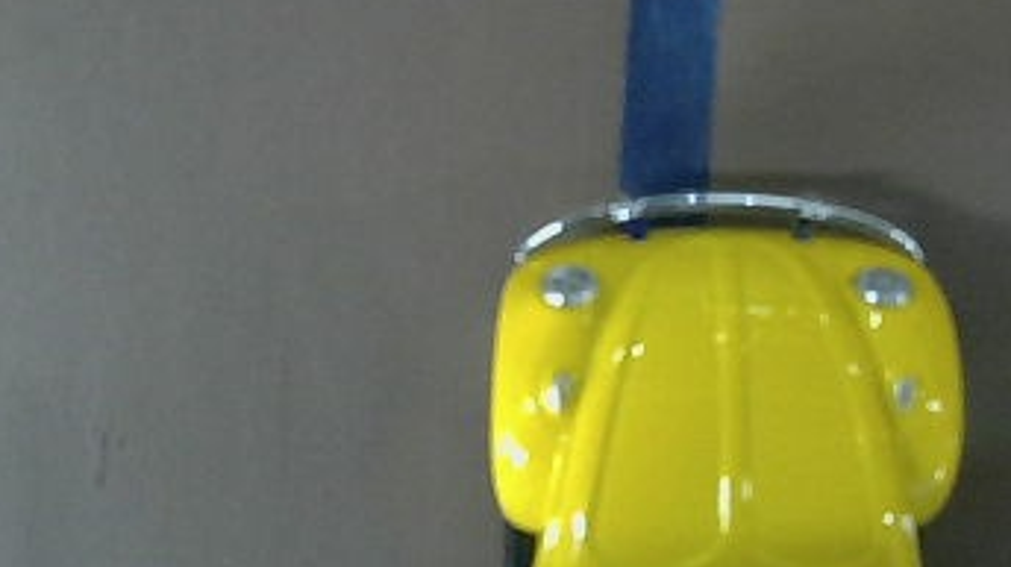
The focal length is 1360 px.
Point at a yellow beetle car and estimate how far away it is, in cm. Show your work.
Pixel: (727, 424)
Edge pixels: (533, 559), (918, 559)
Apparent span = 918 − 533 = 385 px
True span ≈ 3.6 cm
Depth = focal length × true span ÷ apparent span = 1360 × 3.6 ÷ 385 = 12.7 cm
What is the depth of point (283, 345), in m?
0.158
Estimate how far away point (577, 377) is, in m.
0.132
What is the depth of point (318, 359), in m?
0.158
